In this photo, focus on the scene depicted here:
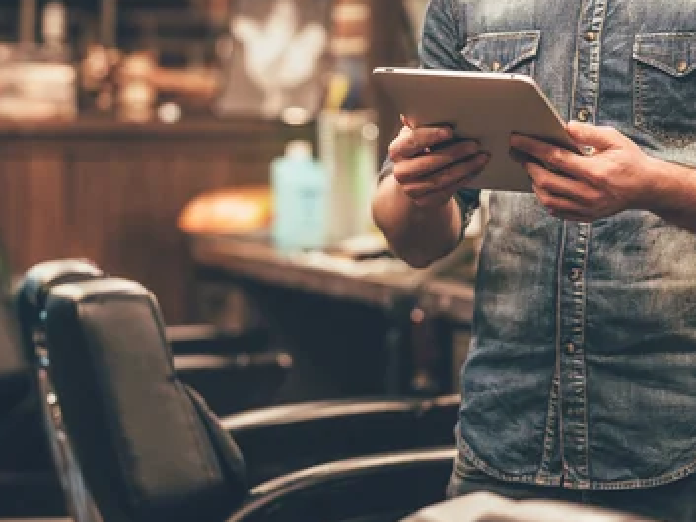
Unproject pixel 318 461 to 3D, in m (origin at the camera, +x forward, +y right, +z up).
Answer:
(2.49, -0.04, -0.30)

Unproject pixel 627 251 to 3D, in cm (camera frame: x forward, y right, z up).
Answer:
(170, 29, 1)

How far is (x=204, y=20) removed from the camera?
6147 millimetres

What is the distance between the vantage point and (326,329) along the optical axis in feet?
13.0

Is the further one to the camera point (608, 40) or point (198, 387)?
point (198, 387)

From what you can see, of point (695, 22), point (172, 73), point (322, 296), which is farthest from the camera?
point (172, 73)

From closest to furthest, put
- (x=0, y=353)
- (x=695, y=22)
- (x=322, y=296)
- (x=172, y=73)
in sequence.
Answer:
(x=695, y=22) → (x=0, y=353) → (x=322, y=296) → (x=172, y=73)

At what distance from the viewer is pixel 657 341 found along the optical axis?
5.51 ft

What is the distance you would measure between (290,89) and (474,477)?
2621 mm

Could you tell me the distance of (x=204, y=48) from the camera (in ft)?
20.3

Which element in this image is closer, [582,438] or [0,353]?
[582,438]

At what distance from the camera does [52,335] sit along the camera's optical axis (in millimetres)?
2080

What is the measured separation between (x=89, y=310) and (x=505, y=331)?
549mm

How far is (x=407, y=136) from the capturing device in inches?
64.6

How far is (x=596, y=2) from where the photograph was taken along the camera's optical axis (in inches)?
68.2

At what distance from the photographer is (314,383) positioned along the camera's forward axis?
3.97 meters

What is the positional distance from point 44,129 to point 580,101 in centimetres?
271

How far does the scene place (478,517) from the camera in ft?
2.99

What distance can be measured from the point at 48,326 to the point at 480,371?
591 mm

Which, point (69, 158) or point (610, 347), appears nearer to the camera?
point (610, 347)

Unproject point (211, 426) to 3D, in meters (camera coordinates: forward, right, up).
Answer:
(2.07, -0.17, -0.20)

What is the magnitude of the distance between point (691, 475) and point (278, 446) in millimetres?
897

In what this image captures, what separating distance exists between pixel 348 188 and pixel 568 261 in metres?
2.23
